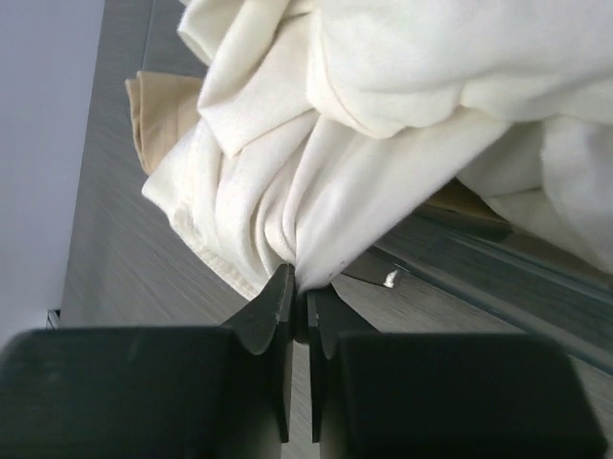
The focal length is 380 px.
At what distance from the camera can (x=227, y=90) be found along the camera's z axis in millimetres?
159

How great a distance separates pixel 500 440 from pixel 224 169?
0.148m

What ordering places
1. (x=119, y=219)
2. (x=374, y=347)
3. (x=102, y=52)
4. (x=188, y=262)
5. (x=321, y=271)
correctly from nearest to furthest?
1. (x=374, y=347)
2. (x=321, y=271)
3. (x=188, y=262)
4. (x=119, y=219)
5. (x=102, y=52)

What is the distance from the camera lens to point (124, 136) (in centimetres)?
49.3

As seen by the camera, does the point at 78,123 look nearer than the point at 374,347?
No

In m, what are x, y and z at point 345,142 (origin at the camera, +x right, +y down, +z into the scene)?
(0.013, -0.031, 0.132)

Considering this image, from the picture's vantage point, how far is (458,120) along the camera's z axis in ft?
0.394

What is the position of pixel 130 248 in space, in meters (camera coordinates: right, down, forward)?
(-0.224, 0.024, 0.472)

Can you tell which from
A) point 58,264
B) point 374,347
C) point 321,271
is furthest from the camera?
point 58,264

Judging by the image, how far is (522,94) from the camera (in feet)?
0.349

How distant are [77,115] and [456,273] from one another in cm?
69.0

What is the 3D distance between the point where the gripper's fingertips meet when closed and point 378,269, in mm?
86

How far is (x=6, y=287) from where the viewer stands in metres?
0.675

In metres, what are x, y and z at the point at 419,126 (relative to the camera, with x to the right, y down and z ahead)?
(0.036, -0.033, 0.120)

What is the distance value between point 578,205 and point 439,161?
0.051 meters

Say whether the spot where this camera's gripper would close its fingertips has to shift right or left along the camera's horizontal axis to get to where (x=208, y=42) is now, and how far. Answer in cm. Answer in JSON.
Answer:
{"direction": "left", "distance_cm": 4.2}

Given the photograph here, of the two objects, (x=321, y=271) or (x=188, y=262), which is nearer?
(x=321, y=271)

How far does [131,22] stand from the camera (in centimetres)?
49.1

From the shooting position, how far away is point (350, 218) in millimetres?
123

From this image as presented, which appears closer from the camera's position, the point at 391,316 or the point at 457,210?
the point at 457,210

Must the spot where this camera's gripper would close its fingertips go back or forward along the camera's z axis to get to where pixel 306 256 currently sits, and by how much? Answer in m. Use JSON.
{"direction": "back", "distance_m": 0.027}

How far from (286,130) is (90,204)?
0.551m

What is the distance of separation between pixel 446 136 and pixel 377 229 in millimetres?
38

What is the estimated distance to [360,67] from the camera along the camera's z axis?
0.387ft

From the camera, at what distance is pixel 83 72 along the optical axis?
62.3 centimetres

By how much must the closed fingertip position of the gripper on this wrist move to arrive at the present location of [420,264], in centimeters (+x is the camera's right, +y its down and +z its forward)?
(6.4, 0.1, 5.6)

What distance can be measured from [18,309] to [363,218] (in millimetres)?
825
